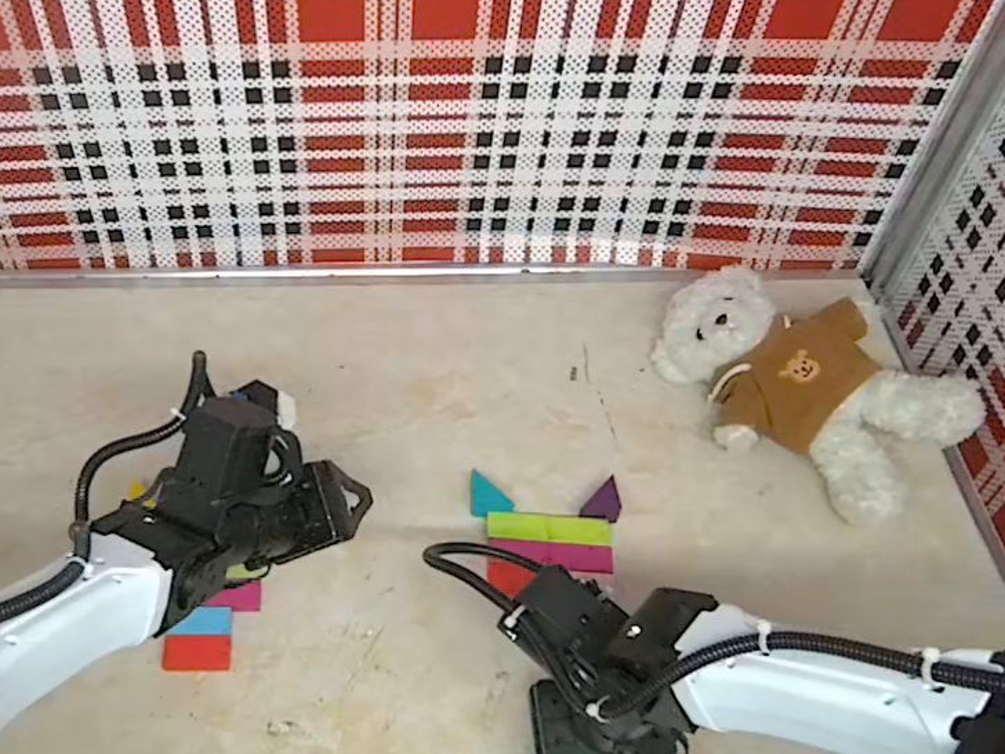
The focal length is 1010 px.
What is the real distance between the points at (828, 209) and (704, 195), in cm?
14.9
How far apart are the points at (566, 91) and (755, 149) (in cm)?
24.1
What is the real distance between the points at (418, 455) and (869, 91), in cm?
62.3
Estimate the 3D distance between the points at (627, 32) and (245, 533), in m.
0.66
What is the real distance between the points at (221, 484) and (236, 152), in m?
0.56
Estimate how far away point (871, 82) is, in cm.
107.4
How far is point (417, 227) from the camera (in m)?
1.26
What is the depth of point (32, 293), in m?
1.25
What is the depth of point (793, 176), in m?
1.17
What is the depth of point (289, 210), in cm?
123.5
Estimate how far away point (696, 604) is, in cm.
63.8
